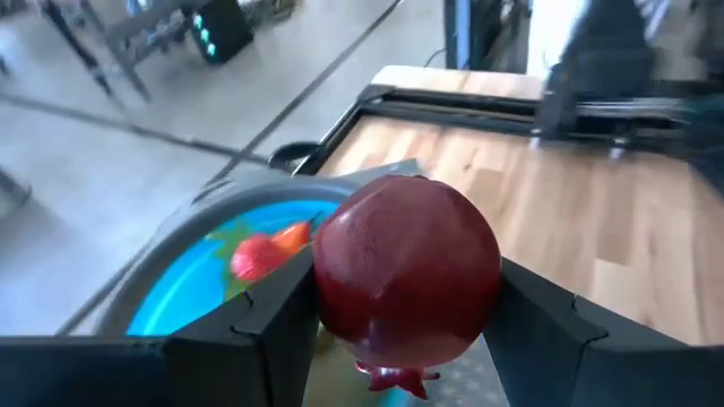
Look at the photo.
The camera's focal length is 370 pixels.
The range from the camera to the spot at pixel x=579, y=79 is forty-nine centimetres.
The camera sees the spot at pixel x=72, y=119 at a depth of three hundred ten centimetres.
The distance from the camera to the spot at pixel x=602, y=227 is forty-five centimetres.
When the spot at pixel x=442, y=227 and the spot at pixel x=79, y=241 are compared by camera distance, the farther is the spot at pixel x=79, y=241.
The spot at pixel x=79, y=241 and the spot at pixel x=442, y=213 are two hundred forty-two centimetres apart.
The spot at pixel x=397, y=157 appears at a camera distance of sixty-three centimetres.
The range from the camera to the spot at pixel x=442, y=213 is nine centimetres.
